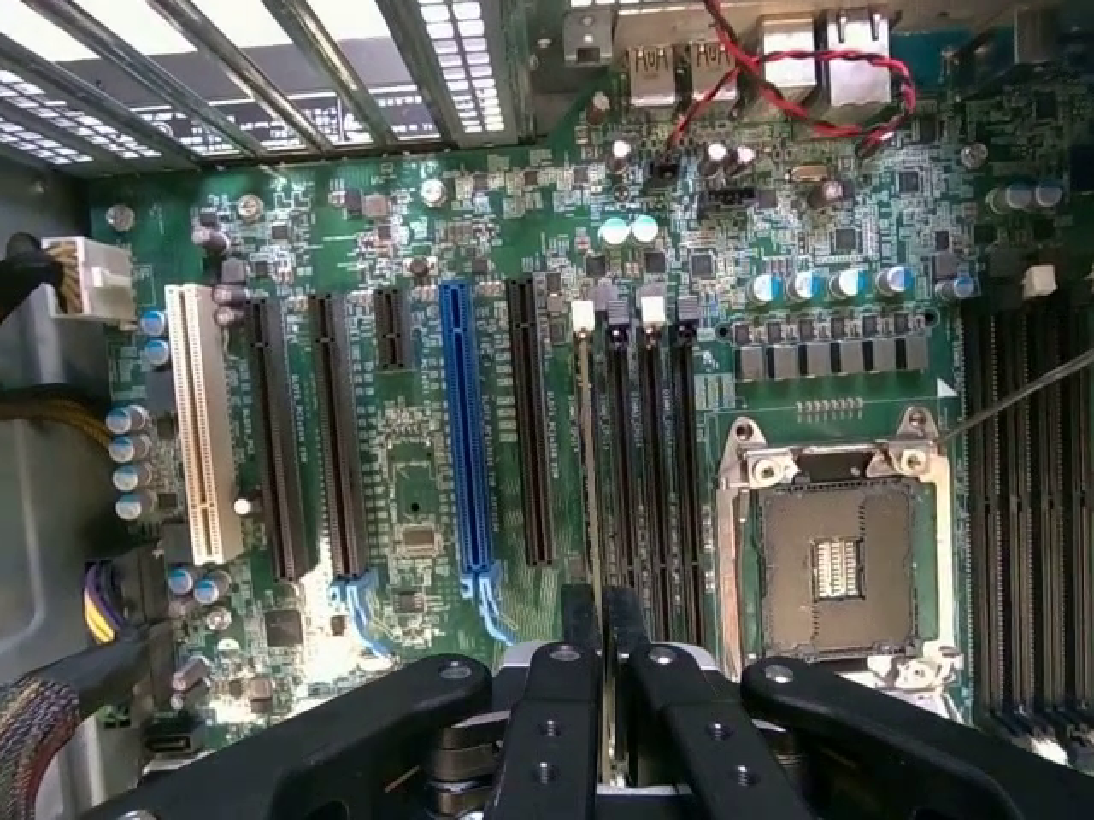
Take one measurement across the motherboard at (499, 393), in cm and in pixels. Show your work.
True size ~ 27.6 cm
Endpoints: (118, 407), (975, 376)
Size in pixels = sqrt((975 - 118)**2 + (407 - 376)**2) = 858 px
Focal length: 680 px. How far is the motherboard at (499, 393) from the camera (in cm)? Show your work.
Depth = focal length * true size / size in pixels = 680 * 27.6 / 858 = 21.9 cm
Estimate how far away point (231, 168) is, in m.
0.214
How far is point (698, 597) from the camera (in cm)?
21.9
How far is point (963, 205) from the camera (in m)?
0.213
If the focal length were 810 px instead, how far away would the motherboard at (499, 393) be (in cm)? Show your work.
Depth = focal length * true size / size in pixels = 810 * 27.6 / 858 = 26.1 cm
